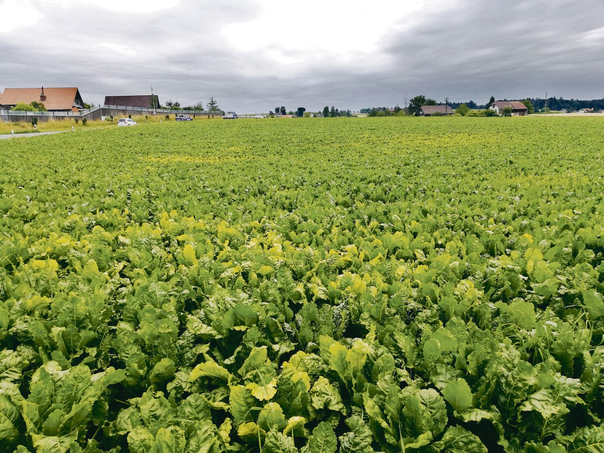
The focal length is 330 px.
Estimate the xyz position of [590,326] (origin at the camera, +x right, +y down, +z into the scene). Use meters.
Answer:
(2.51, 0.87, 2.84)

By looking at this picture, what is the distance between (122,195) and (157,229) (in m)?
3.49

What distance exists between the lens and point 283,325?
2.95 m

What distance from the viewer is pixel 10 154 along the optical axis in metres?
16.7

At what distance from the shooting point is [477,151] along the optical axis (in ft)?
56.2

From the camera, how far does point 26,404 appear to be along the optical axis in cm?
186

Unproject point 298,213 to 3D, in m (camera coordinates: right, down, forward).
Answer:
(-0.06, -0.25, 6.39)

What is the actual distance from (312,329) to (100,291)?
206 cm

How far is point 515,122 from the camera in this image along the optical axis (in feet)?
151

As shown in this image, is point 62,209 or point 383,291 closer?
point 383,291

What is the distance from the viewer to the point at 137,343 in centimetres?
262

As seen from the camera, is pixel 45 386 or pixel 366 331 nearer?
pixel 45 386

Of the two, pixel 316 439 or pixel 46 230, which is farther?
pixel 46 230

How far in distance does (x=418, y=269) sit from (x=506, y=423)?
191 cm

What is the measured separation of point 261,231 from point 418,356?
3.72 meters

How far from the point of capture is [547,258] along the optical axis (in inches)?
157

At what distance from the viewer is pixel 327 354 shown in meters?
2.52

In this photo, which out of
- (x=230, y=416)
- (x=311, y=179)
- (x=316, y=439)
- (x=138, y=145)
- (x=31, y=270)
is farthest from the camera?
(x=138, y=145)

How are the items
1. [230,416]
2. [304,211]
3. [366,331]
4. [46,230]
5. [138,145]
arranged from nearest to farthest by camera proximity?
[230,416] < [366,331] < [46,230] < [304,211] < [138,145]

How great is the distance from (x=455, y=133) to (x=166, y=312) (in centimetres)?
3482

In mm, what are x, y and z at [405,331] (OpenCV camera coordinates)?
(882, 890, 2777)

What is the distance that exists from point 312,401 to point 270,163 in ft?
43.8

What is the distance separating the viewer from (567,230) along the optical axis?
5078 mm
